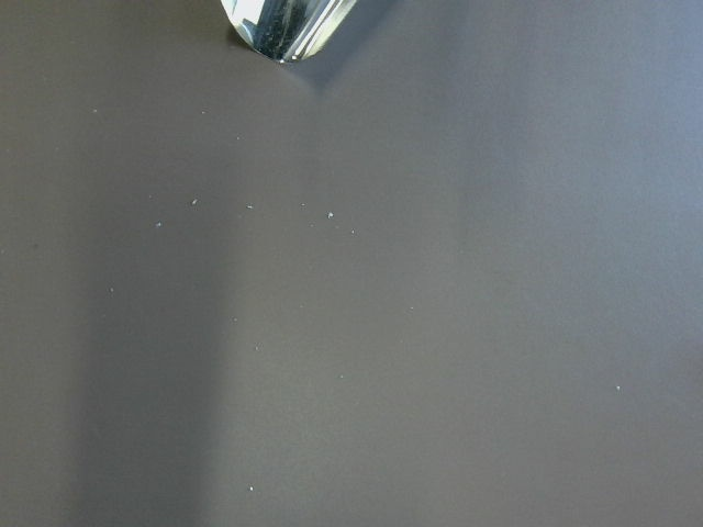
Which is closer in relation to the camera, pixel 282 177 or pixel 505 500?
pixel 282 177

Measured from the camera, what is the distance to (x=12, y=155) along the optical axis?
0.317 meters

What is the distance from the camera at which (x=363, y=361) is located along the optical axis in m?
0.336

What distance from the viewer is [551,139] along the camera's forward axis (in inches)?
13.04

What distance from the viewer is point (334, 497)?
13.45 inches

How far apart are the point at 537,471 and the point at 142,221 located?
311 millimetres

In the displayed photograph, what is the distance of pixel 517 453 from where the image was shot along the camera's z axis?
34.5 cm

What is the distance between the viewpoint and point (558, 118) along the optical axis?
0.330 meters

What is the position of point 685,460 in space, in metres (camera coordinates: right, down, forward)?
(0.231, 0.138, 0.350)

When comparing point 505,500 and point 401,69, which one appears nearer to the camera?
point 401,69

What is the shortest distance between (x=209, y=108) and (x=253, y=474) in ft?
0.791

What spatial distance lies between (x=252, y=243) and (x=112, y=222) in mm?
89

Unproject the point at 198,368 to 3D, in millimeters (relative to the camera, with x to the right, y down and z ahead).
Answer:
(-101, 70, 331)

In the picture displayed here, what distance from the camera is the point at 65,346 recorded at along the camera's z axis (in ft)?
1.072

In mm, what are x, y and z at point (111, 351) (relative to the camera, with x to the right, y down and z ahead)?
(-156, 58, 328)

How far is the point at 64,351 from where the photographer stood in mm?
327

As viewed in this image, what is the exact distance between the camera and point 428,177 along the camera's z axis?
0.330 meters

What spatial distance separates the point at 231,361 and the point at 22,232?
15.5 centimetres

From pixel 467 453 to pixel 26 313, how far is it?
30.2 cm

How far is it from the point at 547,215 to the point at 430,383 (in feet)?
0.445

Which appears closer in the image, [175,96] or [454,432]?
[175,96]
